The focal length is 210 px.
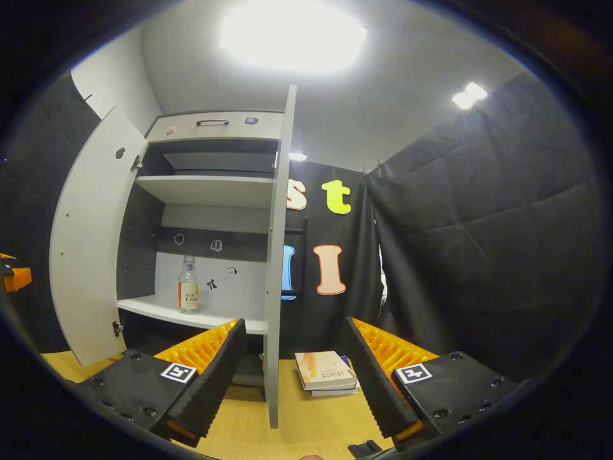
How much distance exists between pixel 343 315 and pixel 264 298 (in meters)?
0.52

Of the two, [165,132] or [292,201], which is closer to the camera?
[165,132]

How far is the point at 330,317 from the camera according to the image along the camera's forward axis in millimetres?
996

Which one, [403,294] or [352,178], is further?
[352,178]

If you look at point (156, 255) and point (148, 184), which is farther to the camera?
point (156, 255)

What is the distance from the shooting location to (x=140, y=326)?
1.523 ft

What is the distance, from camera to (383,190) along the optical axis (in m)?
1.18

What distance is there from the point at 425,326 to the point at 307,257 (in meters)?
0.73

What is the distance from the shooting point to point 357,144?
1.73 meters

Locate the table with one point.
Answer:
(295, 428)

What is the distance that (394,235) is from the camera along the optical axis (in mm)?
1049

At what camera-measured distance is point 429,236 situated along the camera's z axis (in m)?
0.80

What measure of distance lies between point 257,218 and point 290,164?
27.33 inches

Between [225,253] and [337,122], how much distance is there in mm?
1792

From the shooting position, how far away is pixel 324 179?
131.2 cm

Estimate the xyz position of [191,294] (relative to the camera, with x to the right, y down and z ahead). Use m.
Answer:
(-0.342, 0.220, 0.511)

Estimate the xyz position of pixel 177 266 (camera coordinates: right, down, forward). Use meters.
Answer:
(-0.529, 0.168, 0.707)

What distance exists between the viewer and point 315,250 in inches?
42.93
